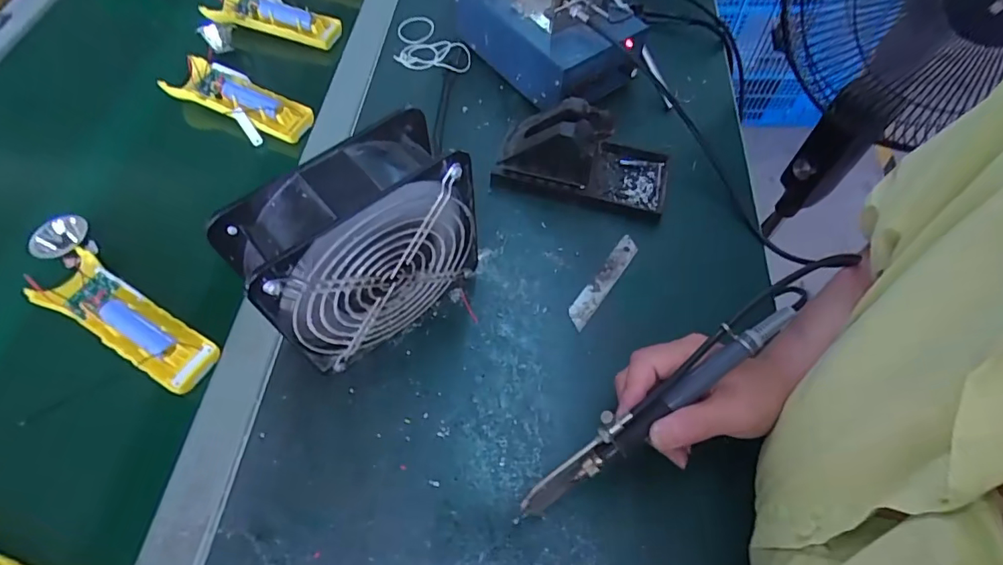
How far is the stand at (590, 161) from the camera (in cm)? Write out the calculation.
Edges: (507, 136), (668, 173)
Real size parallel to the image plane ≈ 14.8 cm
Size in pixels = sqrt((668 - 507)^2 + (173 - 136)^2) = 165 px
Focal length ≈ 490 px
Depth = focal length * real size / size in pixels = 490 * 14.8 / 165 = 44.0 cm
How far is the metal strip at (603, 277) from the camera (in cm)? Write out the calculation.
Edges: (632, 240), (572, 322)
Real size parallel to the image plane ≈ 8.6 cm
Size in pixels = sqrt((632 - 572)^2 + (322 - 240)^2) = 102 px
Depth = focal length * real size / size in pixels = 490 * 8.6 / 102 = 41.3 cm
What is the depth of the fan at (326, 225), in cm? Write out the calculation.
Edges: (246, 297), (469, 155)
Real size parallel to the image plane ≈ 18.2 cm
Size in pixels = sqrt((469 - 246)^2 + (297 - 155)^2) = 264 px
Depth = focal length * real size / size in pixels = 490 * 18.2 / 264 = 33.8 cm
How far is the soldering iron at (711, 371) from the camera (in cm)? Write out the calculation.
Edges: (525, 517), (841, 254)
Real size parallel to the image plane ≈ 25.3 cm
Size in pixels = sqrt((841 - 525)^2 + (517 - 254)^2) = 411 px
Depth = focal length * real size / size in pixels = 490 * 25.3 / 411 = 30.2 cm
